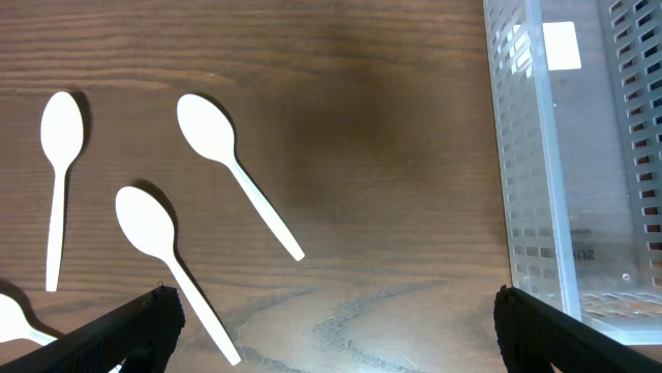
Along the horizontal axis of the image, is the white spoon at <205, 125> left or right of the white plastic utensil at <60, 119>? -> Right
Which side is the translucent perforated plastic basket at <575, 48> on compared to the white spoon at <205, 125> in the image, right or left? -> Right
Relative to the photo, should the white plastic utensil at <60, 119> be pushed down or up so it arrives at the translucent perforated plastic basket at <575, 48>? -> Up
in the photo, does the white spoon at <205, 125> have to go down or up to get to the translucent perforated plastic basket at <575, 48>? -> Up
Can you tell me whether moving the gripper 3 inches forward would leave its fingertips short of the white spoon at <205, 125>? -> Yes
